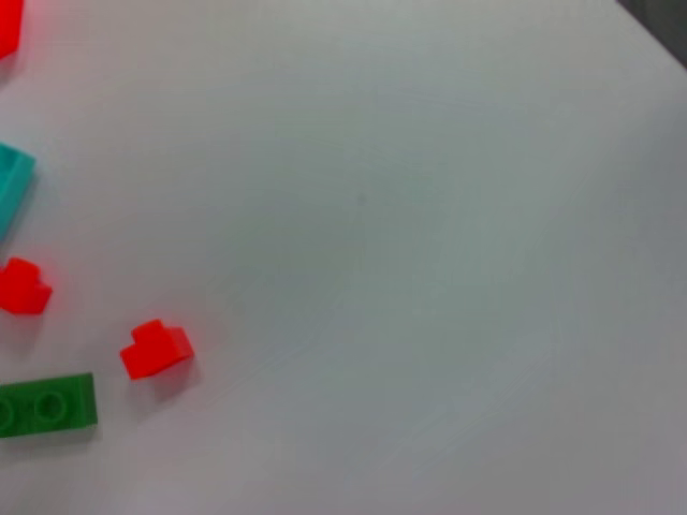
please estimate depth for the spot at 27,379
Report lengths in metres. About 0.205 metres.
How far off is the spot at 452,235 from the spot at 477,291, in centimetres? About 1.8 centimetres.
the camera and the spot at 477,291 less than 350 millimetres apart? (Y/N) Y.
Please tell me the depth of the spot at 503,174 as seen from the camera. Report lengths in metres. About 0.200 metres.
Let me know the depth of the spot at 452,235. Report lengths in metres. About 0.200 metres.
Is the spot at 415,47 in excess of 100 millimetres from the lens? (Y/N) Y.
